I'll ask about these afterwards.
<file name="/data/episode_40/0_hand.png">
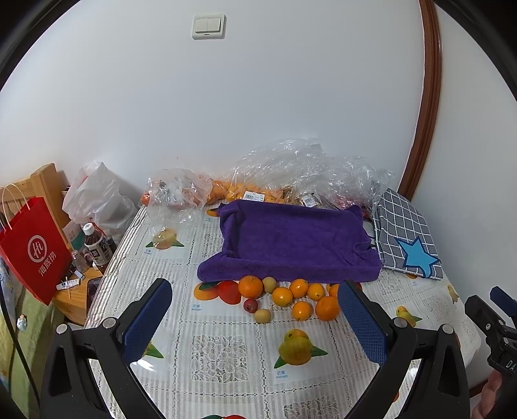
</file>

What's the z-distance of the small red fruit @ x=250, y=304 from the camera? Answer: 11.7 inches.
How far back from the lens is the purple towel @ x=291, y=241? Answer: 17.6 inches.
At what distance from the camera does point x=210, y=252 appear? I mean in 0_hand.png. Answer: 15.9 inches.
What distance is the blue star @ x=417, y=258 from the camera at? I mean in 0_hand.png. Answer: 15.8 inches.
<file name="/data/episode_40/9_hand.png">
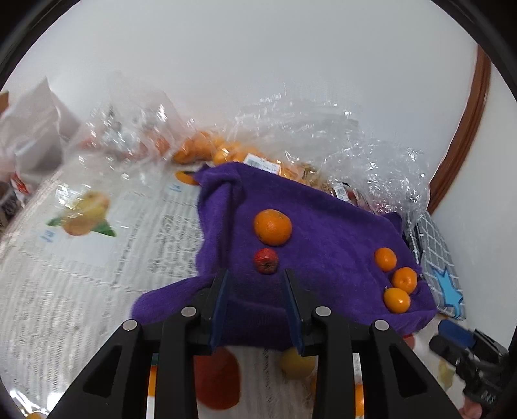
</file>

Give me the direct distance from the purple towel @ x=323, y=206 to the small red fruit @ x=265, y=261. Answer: 6.8 inches.
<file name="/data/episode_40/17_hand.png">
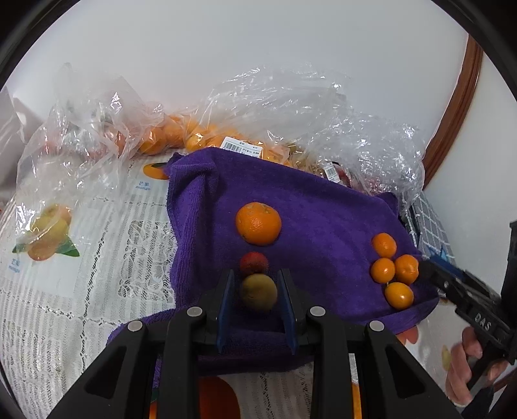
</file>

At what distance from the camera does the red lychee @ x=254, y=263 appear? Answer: 5.8 inches.
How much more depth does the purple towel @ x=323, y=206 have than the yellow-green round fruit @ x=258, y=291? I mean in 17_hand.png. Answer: 6.3 inches.
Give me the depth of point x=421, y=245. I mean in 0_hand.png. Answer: 17.2 inches.
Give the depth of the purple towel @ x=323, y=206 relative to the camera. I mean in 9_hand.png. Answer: 12.0 inches.
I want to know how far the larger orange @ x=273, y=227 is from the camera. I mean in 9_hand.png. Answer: 7.9 inches.
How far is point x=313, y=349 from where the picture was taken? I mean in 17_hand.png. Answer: 2.6 inches.
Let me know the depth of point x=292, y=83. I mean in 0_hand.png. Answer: 18.3 inches.
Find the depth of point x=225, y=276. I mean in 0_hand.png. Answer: 13.7 inches.
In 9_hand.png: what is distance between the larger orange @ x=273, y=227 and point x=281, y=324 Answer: 4.0 inches.
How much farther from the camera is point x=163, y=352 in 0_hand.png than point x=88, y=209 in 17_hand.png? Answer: 3.1 inches.
